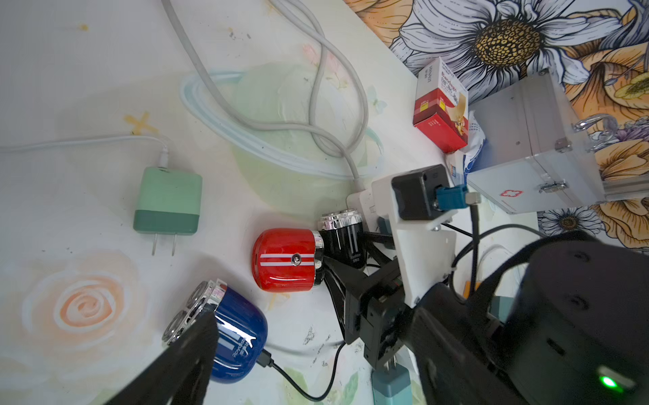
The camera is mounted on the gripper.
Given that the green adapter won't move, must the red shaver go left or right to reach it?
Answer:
Left
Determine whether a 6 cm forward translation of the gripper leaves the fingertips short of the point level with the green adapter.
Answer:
Yep
